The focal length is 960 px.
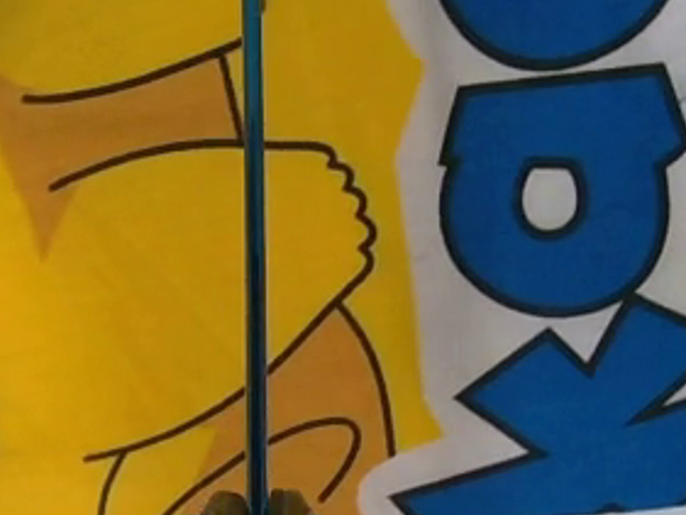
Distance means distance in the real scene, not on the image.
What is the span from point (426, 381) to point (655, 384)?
0.04 metres

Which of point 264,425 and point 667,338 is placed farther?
point 264,425

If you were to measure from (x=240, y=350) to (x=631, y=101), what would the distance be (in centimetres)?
9.3

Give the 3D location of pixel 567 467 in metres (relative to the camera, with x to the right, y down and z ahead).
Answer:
(0.047, 0.044, 0.198)

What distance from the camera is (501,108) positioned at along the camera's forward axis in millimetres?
184

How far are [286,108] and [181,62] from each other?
0.02m

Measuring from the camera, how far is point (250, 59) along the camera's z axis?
19.2cm

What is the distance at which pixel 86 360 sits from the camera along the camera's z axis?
0.723ft

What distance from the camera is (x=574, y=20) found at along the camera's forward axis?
178 millimetres

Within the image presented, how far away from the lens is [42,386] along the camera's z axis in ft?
0.74

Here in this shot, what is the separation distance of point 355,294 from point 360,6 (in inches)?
2.21

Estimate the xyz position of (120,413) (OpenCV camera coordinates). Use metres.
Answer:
(-0.053, 0.037, 0.222)

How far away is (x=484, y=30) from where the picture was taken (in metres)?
0.18

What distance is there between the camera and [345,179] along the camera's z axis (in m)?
0.20

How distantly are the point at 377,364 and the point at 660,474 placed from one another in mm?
62

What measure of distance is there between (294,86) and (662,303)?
82mm

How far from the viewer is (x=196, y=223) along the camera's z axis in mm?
205

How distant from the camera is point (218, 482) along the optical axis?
0.22 metres

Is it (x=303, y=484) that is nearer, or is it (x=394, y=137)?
(x=394, y=137)

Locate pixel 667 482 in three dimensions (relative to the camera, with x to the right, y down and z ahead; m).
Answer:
(0.066, 0.046, 0.194)
